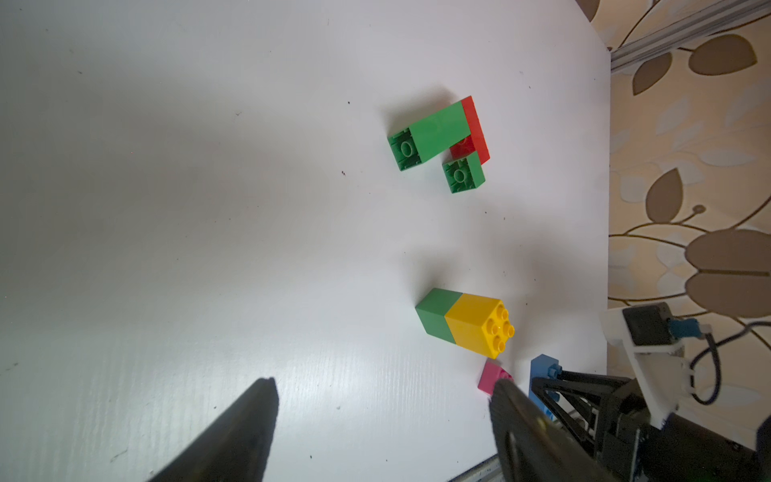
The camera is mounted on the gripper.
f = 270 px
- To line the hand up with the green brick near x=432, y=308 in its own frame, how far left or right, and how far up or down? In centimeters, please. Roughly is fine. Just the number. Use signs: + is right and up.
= [4, -8]
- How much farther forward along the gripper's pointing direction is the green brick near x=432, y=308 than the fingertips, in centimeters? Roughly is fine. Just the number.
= 13
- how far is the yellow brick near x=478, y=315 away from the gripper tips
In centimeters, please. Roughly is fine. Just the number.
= 14
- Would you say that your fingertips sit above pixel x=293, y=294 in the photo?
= no
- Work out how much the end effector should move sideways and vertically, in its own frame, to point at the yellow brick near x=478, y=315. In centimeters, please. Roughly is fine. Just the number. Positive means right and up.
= [7, -6]
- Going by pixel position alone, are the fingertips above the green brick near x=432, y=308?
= no
